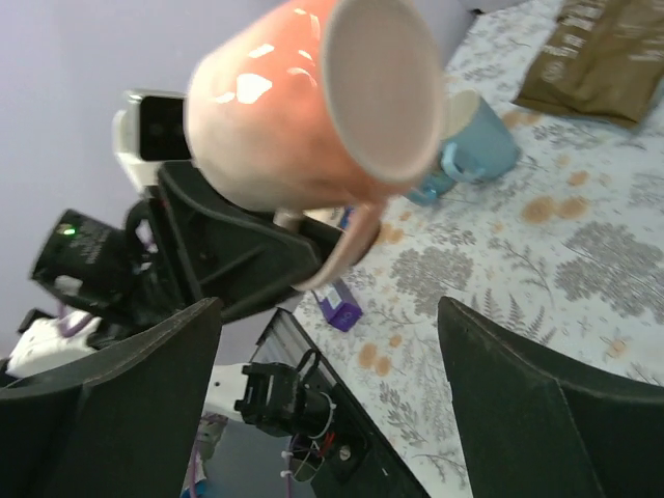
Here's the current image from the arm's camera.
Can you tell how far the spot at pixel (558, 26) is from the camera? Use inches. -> 20.2
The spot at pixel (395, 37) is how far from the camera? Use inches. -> 5.8
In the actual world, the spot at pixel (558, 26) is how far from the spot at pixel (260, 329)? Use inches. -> 28.7
